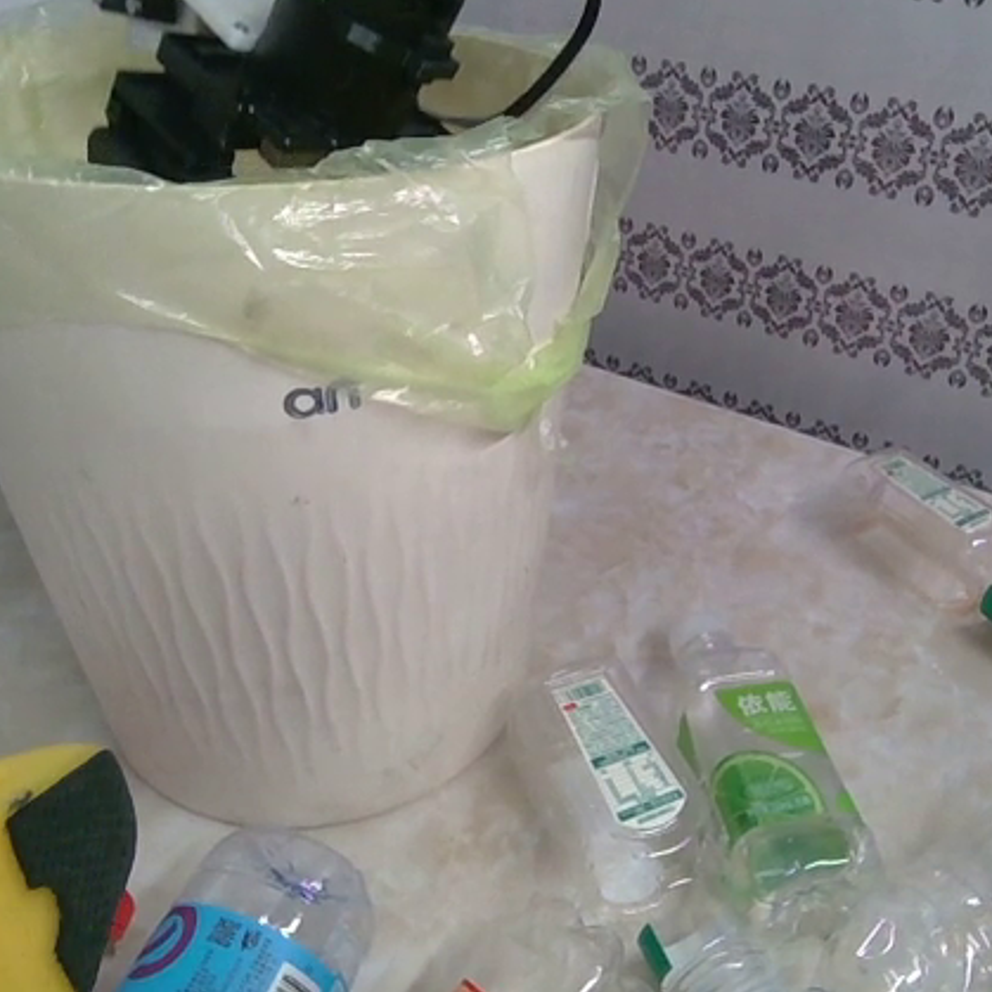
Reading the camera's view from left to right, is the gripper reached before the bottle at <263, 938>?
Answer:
No.
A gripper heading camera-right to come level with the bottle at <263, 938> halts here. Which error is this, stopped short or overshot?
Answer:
Overshot.
